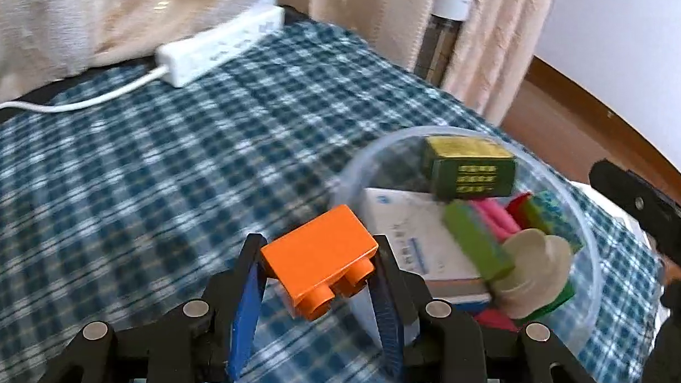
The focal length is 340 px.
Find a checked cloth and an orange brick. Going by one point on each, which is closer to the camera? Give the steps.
Checked cloth: pixel (102, 221), depth ≈ 22.8 cm
Orange brick: pixel (320, 260), depth ≈ 10.1 cm
Compare the depths: 10.1 < 22.8
Closer: orange brick
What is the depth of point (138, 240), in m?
0.222
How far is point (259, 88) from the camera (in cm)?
36.8
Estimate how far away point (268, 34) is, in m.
0.445
